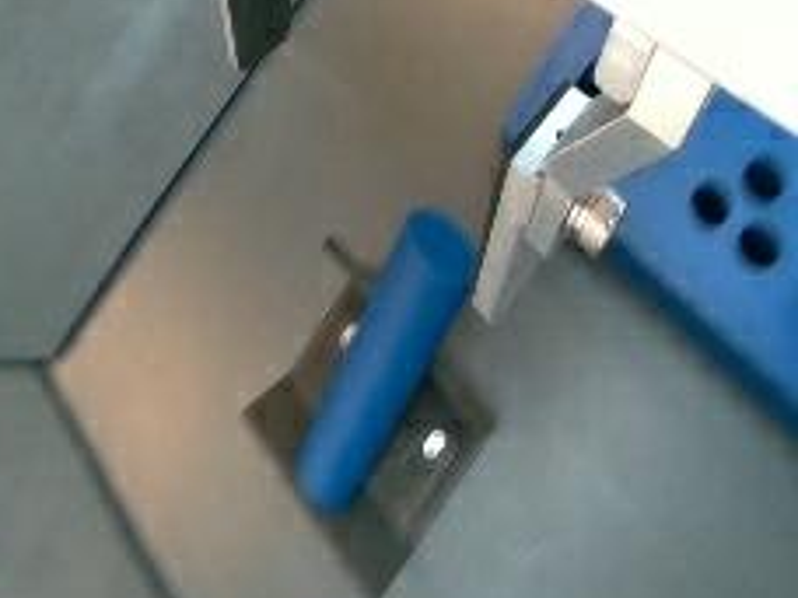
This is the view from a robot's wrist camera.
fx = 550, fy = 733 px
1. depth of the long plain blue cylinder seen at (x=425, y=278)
24.8 centimetres
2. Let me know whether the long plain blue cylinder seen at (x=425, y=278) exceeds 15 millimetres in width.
yes
